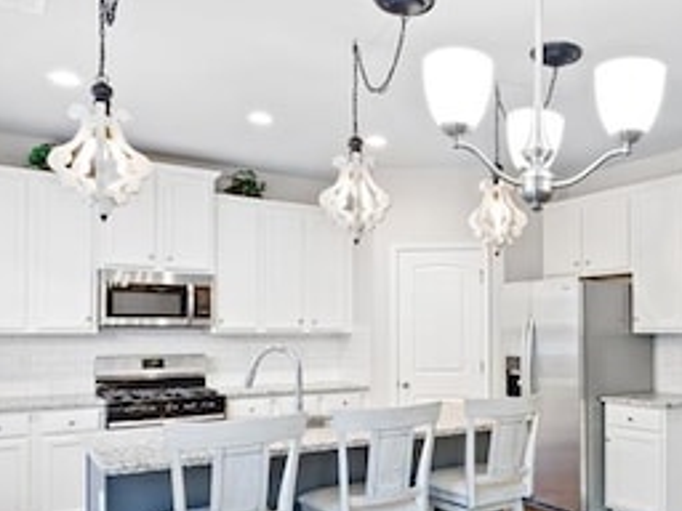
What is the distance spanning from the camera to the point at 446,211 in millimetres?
5880

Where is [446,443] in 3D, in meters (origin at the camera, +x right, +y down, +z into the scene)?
(0.56, 0.98, 3.73)

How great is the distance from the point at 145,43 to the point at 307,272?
2.61 m

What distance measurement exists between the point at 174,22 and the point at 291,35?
475mm

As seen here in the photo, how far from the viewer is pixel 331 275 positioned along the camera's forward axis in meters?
6.08

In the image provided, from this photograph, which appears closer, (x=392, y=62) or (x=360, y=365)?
(x=392, y=62)

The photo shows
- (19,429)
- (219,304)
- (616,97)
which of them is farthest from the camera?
(219,304)

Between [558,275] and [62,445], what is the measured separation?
3.52 m

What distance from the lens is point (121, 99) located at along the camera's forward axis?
457cm

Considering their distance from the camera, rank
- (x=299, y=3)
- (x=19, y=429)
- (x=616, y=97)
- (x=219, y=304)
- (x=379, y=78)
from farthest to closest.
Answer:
(x=219, y=304), (x=19, y=429), (x=379, y=78), (x=299, y=3), (x=616, y=97)

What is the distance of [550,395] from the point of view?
4.93 meters

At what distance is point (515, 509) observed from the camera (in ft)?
10.8

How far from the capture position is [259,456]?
2674mm

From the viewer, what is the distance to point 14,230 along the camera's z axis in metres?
5.17

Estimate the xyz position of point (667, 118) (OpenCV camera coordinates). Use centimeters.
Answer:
(198, -84, 423)

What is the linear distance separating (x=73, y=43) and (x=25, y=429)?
2365 mm

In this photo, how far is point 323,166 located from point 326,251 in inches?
26.4

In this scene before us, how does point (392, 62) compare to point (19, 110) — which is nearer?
point (392, 62)

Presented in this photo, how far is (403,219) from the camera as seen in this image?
5.92m

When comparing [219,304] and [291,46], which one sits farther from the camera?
[219,304]

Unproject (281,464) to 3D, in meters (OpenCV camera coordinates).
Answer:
(-0.24, 0.93, 3.29)

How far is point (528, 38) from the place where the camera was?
3209 mm

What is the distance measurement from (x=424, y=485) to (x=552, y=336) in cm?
228
